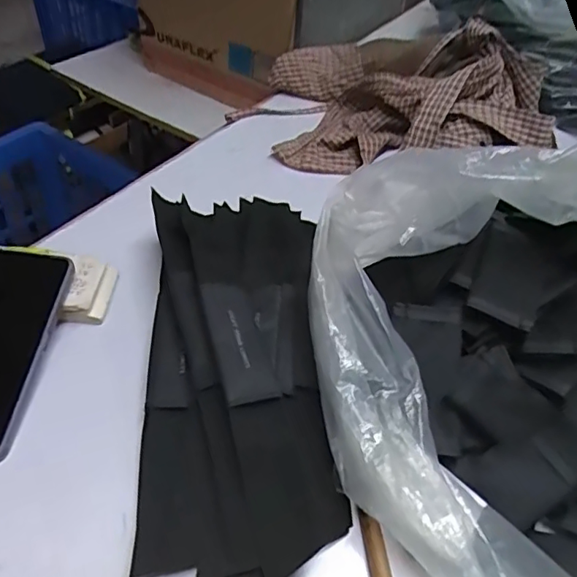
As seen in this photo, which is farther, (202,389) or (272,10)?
(272,10)

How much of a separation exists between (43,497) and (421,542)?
241 millimetres

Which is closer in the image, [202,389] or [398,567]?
[398,567]

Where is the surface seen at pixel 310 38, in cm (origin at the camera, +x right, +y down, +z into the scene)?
(3.2, -36.2, 80.1)

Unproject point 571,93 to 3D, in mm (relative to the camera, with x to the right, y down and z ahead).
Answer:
(383, -263, 749)

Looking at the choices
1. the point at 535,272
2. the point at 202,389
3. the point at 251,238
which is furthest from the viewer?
the point at 251,238

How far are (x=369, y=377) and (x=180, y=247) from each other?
7.32 inches

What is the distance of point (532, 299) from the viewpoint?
0.41 metres

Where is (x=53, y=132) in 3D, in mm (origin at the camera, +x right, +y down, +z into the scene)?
(-454, -301, 1071)

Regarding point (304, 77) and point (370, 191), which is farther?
point (304, 77)

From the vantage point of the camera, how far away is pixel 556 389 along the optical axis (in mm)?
386

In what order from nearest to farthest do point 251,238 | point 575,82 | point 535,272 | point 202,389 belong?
point 202,389 → point 535,272 → point 251,238 → point 575,82

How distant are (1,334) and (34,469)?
0.353ft

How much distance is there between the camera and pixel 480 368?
0.38 metres

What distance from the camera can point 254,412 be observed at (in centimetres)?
36.4

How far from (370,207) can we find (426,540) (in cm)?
23.4

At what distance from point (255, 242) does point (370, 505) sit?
9.38 inches

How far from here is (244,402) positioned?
1.188 feet

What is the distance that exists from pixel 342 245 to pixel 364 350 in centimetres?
8.2

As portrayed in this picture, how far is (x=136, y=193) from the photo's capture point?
57.9cm

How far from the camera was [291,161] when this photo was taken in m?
0.65

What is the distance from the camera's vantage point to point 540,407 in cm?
37.8

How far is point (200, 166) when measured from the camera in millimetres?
633
